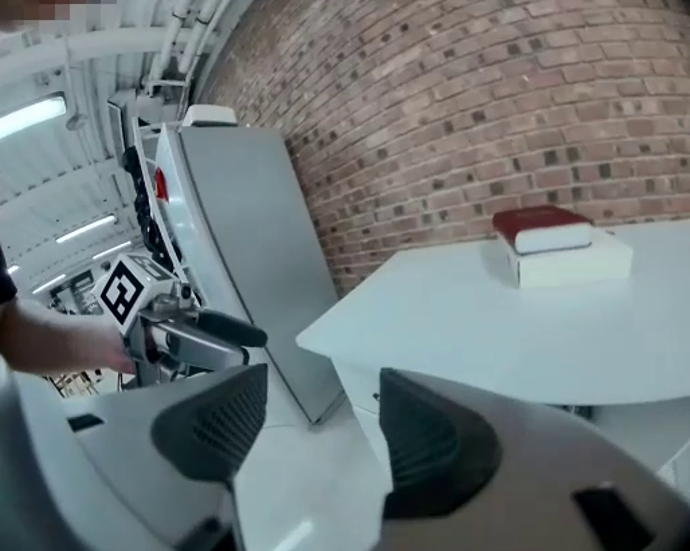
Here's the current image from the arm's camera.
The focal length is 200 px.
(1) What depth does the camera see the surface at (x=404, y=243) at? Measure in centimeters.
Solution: 83.8
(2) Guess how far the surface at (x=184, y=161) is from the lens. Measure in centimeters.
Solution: 53.1
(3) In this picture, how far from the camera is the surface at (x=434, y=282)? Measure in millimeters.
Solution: 496
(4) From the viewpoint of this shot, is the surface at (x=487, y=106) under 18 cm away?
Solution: No
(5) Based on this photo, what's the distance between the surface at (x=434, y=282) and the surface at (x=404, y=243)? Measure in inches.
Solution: 14.8
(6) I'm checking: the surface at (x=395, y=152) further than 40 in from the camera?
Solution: No
